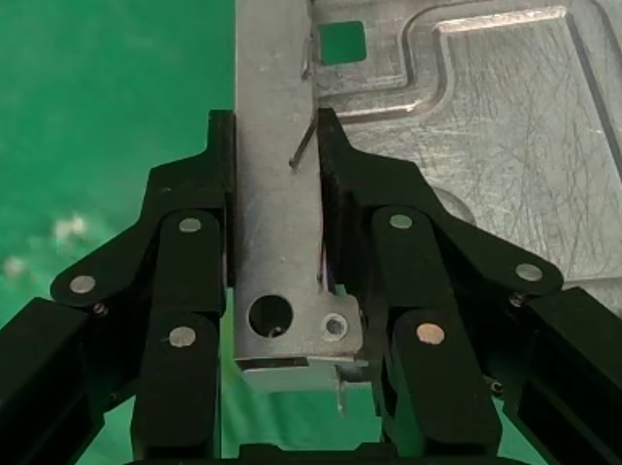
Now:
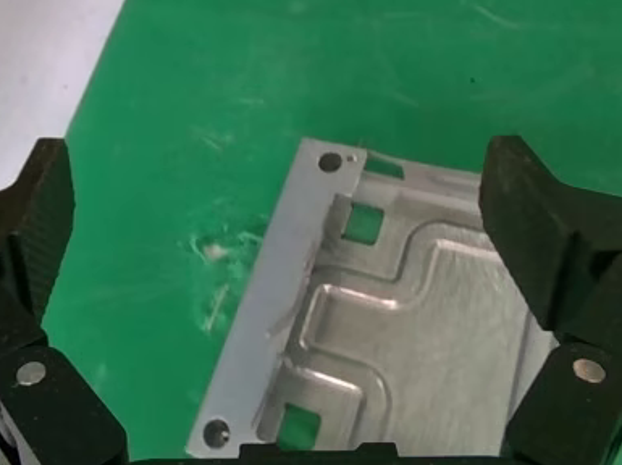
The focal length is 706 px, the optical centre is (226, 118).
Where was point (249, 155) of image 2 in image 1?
[21, 155]
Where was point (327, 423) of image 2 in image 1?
hidden
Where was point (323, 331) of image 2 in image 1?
hidden
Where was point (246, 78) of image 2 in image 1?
out of view
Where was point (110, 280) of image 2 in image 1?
out of view
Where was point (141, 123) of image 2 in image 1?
out of view
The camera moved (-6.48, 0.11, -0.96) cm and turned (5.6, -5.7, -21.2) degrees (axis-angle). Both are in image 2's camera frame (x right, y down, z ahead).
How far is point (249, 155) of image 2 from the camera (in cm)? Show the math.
Match in image 1: (21, 155)
Lens distortion: small
Corrected for the turn = (21, 155) rotated by (-5.6, 5.7, 21.2) degrees = (81, 159)
Disparity in x = 81 - 249 = -168 px
Pixels from centre = 81 - 226 = -145 px
Depth = (focal length · move right - pixels from centre · move ahead) / disparity = (706 · (-6.48) - (-145) · (-0.96)) / (-168) = (-4574.88 - 139.2) / (-168) = -4714.08 / (-168) = 28.1 cm
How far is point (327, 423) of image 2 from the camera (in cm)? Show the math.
Match in image 1: hidden, so can't triangulate
Estimated depth ≈ 21.9 cm
